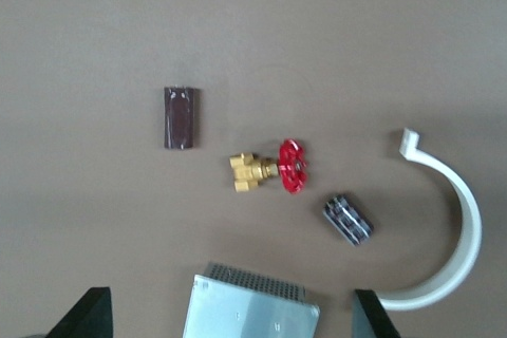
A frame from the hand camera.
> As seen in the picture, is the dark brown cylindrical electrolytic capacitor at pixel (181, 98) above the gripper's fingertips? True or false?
True.
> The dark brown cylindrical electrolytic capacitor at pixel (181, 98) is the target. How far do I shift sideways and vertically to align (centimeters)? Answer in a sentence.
It needs 6.6 centimeters to the left and 9.8 centimeters up.
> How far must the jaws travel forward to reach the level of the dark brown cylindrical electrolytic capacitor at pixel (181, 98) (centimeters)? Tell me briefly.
24.7 centimeters.
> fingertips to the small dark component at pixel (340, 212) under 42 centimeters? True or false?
True.
